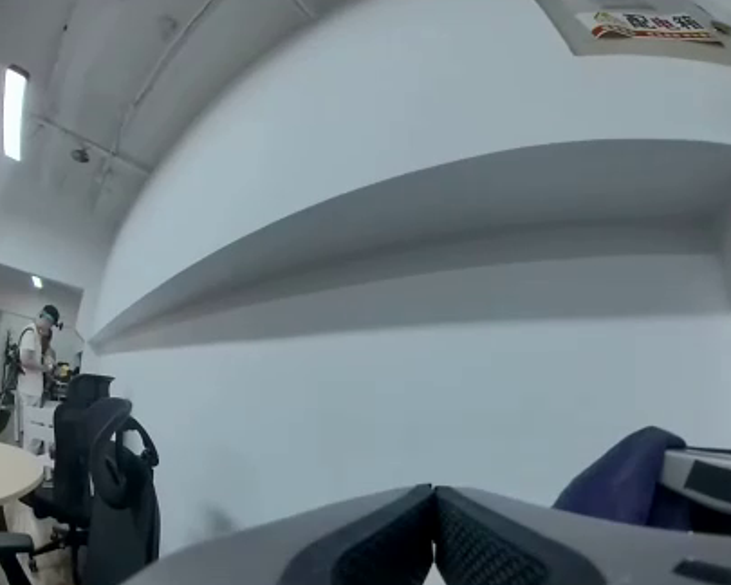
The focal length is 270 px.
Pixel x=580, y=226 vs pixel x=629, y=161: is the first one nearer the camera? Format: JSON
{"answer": false}
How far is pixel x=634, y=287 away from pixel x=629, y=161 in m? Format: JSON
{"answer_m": 0.173}
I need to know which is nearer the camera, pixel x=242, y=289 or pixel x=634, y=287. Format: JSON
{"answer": "pixel x=634, y=287"}
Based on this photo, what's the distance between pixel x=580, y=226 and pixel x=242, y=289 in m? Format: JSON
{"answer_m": 0.854}
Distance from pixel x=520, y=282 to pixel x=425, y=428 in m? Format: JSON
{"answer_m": 0.274}
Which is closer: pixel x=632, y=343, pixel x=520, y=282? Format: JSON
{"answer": "pixel x=632, y=343"}
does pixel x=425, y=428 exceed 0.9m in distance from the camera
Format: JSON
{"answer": false}
